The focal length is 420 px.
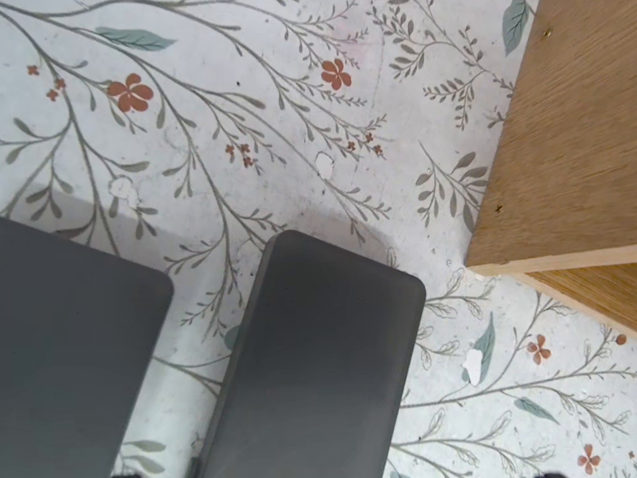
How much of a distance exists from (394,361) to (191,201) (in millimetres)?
102

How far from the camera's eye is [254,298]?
157 mm

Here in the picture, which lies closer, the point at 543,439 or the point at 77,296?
the point at 77,296

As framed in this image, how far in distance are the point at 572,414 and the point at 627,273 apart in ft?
0.241

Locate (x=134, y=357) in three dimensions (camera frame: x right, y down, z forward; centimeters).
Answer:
(-6.0, 3.7, 14.3)

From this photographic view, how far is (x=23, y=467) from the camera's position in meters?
0.132

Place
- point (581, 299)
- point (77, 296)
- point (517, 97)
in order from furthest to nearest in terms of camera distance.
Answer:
point (517, 97)
point (581, 299)
point (77, 296)

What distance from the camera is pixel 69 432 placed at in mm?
136

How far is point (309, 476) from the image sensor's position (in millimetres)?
150

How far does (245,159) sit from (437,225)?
0.309 ft

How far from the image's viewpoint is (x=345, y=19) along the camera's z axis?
0.675ft

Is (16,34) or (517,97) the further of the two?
(517,97)

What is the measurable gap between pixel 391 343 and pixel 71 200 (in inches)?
5.19

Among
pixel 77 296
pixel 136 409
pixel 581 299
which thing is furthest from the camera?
pixel 581 299

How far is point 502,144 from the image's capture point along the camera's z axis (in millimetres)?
213

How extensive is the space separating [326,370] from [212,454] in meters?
0.046

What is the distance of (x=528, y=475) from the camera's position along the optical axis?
0.648 feet

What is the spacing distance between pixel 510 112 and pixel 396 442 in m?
0.165

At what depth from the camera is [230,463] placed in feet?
0.474

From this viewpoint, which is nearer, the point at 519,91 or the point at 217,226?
the point at 217,226

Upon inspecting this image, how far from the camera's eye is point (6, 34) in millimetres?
171

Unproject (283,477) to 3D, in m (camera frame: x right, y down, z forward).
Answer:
(-0.012, 0.079, 0.148)

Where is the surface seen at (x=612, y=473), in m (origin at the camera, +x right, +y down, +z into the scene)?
(0.156, 0.117, 0.209)
